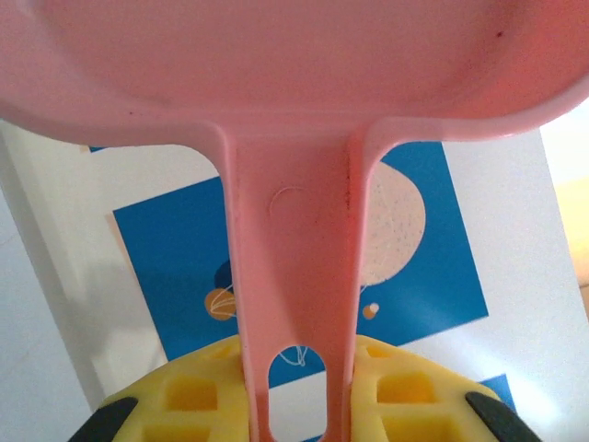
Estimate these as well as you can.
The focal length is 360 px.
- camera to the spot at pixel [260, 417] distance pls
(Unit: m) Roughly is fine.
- I'd say 0.07m.
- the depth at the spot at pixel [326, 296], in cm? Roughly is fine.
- About 7cm from the camera.
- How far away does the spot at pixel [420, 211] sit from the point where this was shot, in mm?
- The depth is 675mm.
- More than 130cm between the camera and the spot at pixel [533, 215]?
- No.
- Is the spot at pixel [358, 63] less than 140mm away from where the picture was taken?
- Yes.
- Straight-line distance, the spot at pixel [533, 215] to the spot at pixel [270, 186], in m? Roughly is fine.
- It comes to 0.76m.
